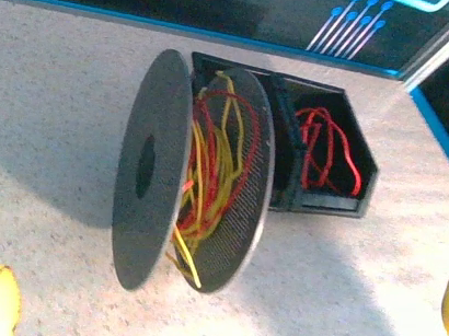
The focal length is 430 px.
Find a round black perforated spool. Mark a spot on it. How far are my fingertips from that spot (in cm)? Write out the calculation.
Where the fingertips would meet: pixel (229, 292), depth ≈ 9.3 cm
Round black perforated spool: pixel (156, 145), depth ≈ 34.3 cm
Forward = object depth - fingertip depth = 34.3 - 9.3 = 25.0 cm
Right of the fingertips ≈ -5.5 cm
Down from the fingertips ≈ -2.7 cm
Total distance = sqrt(forward^2 + right^2 + down^2) = sqrt(25.0^2 + (-5.5)^2 + (-2.7)^2) = 25.7 cm
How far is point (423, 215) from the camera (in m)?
0.661
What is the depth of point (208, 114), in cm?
35.0
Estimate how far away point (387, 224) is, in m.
0.608
